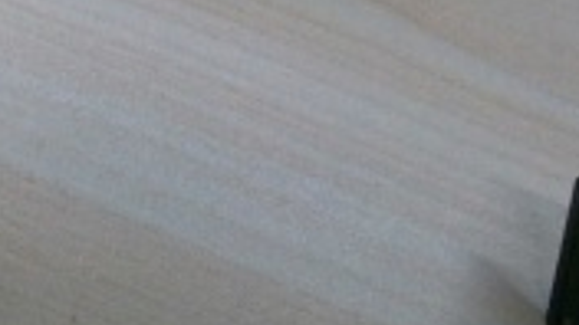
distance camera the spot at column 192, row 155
10.9 cm

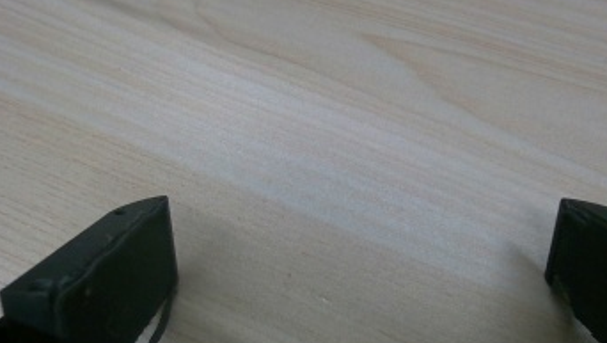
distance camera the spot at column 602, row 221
6.7 cm

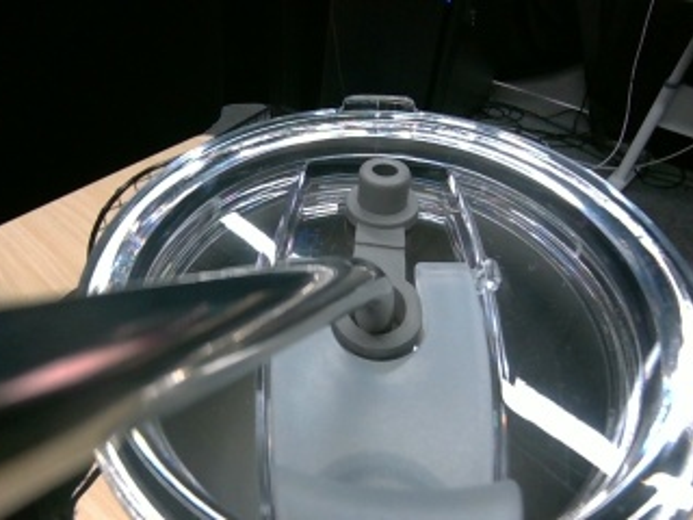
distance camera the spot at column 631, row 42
168.3 cm

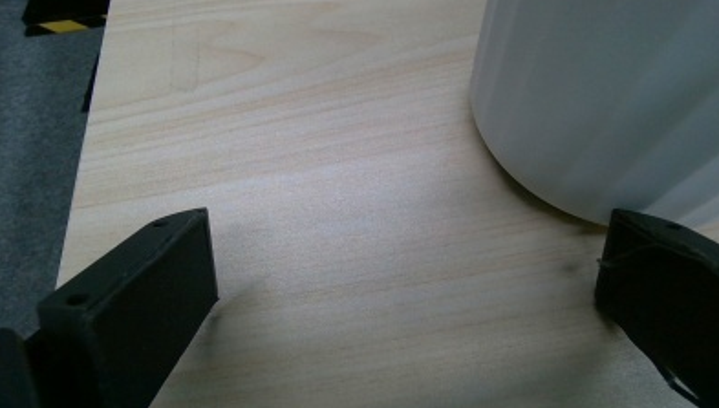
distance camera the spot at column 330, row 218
11.3 cm

